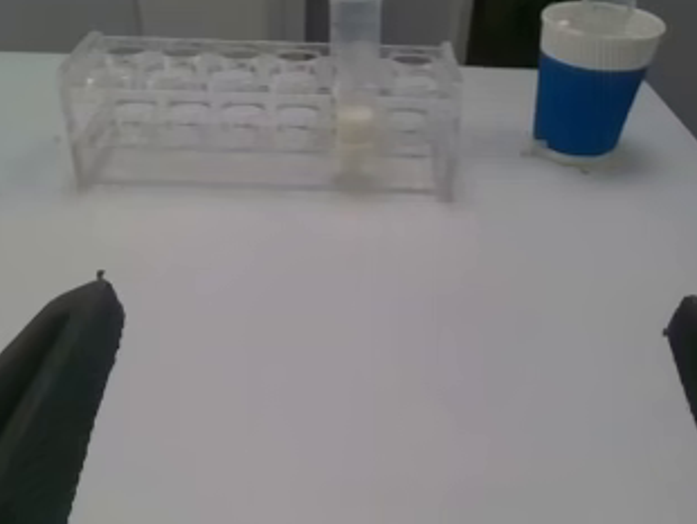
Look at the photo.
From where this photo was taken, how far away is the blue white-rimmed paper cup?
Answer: 17.9 inches.
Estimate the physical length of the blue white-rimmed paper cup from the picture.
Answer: 3.9 inches.
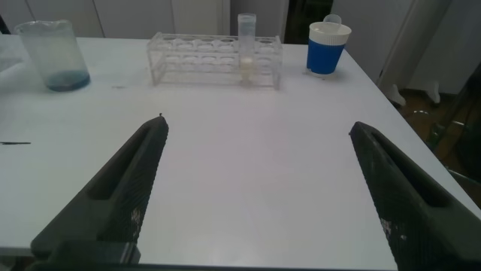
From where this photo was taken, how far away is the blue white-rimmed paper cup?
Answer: 17.8 inches.
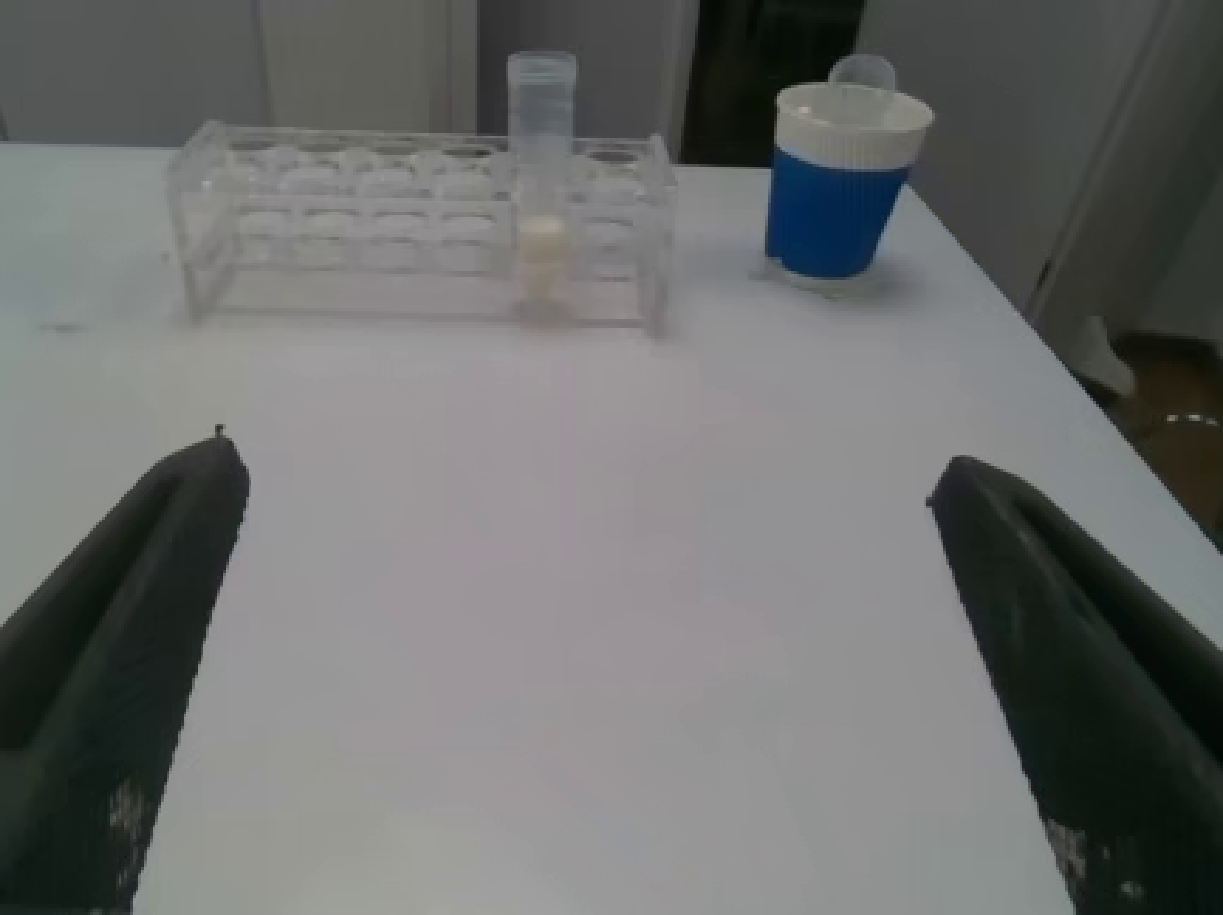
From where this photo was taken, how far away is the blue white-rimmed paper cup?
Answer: 17.6 inches.
